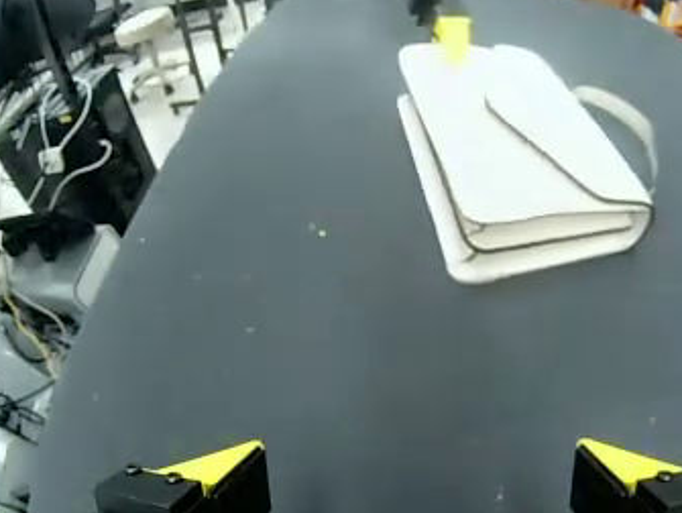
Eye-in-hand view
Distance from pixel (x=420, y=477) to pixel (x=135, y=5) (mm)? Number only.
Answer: 3973
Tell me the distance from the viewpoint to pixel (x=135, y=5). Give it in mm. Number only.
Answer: 2907
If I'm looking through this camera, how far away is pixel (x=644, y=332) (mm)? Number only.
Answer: 213
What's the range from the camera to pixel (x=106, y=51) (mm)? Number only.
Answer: 2635
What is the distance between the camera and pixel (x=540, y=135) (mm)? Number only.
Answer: 241
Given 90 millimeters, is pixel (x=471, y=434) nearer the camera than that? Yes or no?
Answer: no
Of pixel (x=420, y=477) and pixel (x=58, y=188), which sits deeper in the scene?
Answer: pixel (x=58, y=188)
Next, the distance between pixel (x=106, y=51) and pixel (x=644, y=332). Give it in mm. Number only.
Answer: 3508
